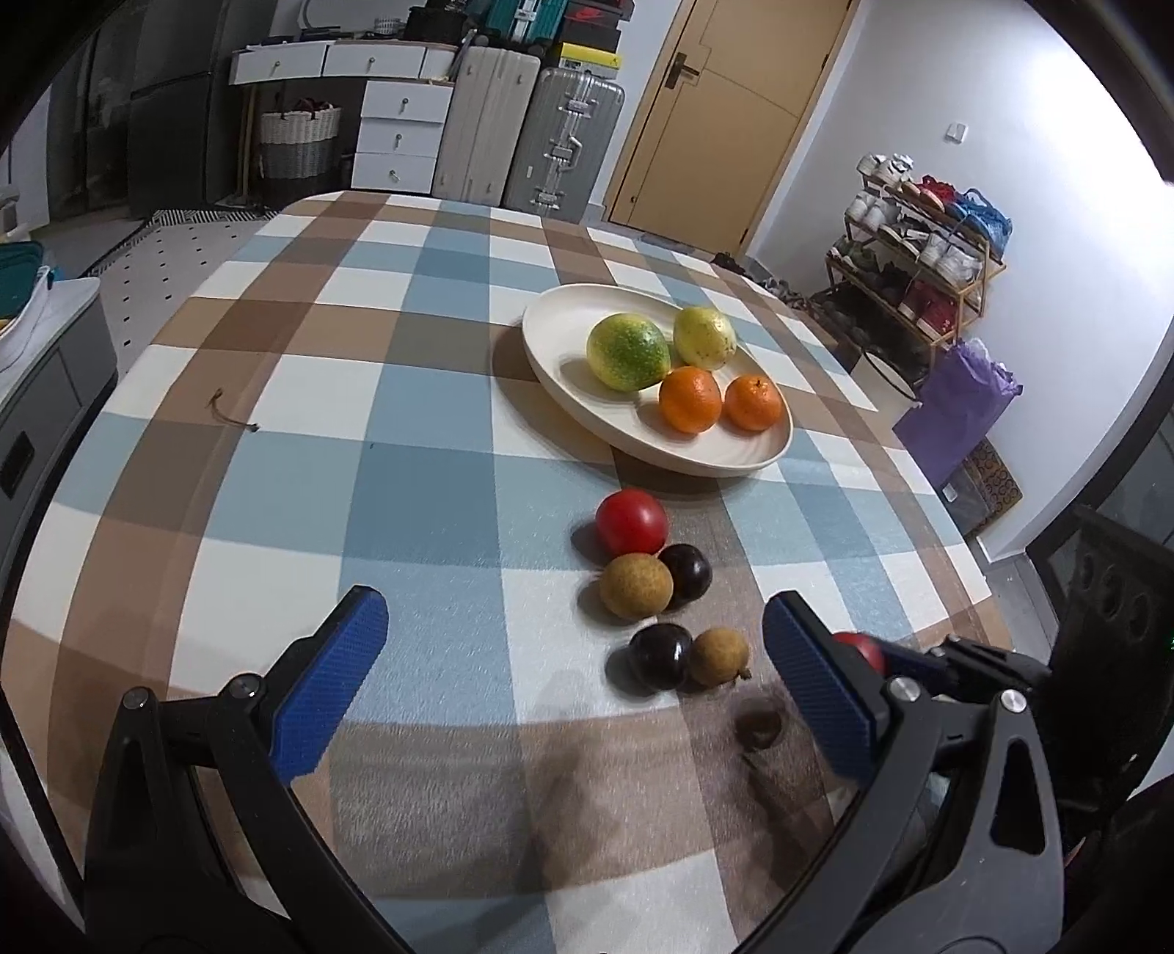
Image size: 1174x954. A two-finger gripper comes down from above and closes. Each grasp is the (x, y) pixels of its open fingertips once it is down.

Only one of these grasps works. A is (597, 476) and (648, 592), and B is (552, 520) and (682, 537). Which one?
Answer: B

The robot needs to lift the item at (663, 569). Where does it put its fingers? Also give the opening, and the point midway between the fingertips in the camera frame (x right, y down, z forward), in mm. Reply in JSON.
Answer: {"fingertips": [[552, 542], [726, 575]], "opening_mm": 87, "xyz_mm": [32, 46, 197]}

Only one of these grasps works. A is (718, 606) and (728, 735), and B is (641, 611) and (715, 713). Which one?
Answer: A

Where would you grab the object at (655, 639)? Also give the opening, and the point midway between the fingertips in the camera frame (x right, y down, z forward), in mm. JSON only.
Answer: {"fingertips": [[595, 651], [753, 673]], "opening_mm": 74, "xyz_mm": [43, 83, 165]}

